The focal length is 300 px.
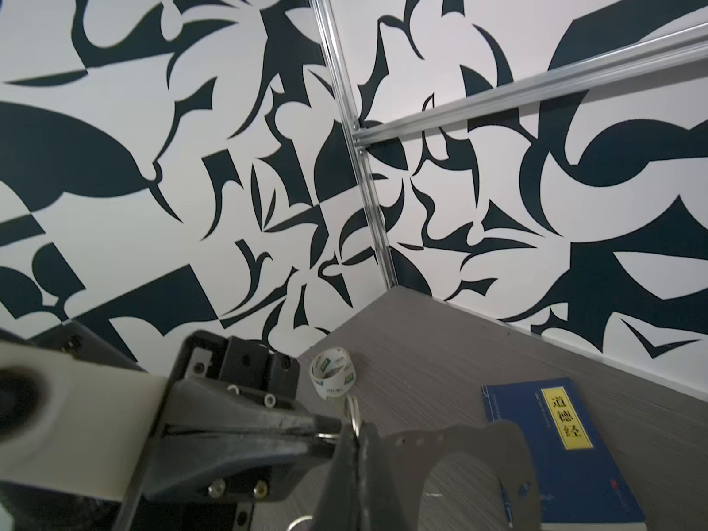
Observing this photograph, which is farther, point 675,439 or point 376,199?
point 376,199

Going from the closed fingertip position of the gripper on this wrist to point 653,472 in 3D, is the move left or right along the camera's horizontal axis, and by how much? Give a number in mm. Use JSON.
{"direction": "right", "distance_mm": 349}

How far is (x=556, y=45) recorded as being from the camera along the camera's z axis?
38.9cm

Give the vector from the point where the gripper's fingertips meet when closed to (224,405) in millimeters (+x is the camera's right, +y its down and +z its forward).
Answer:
(-55, 4, 32)

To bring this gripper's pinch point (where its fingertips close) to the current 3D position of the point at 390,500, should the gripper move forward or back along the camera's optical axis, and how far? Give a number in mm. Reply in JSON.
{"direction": "back", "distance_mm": 29}

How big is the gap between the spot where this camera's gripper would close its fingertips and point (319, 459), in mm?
24

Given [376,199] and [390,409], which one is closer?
[390,409]

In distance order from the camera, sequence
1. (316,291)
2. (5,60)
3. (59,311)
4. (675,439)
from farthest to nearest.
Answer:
(316,291) > (59,311) > (5,60) > (675,439)

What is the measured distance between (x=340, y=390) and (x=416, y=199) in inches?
17.31

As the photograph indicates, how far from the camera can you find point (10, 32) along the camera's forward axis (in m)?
0.45

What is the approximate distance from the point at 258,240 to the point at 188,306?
0.20 meters

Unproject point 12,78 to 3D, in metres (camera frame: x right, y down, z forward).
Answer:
(-0.516, -0.267, 0.461)

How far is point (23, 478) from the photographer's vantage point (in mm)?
105

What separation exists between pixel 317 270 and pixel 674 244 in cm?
67.3

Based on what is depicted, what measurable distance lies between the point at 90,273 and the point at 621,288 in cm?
89.4

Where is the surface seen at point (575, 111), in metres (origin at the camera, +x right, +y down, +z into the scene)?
(0.304, -0.197, 0.404)

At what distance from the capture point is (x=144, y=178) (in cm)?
56.9

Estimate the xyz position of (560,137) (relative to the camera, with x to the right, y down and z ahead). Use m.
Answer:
(0.302, -0.175, 0.430)

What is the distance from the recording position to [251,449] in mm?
110

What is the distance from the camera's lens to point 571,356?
50.0 cm

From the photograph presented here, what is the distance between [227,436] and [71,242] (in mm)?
613

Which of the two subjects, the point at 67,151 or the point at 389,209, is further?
the point at 389,209

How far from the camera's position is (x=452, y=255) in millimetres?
699

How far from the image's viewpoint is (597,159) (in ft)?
1.33

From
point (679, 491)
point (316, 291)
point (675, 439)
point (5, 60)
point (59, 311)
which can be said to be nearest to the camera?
point (679, 491)

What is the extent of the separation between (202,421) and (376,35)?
0.70 metres

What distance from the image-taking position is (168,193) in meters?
0.59
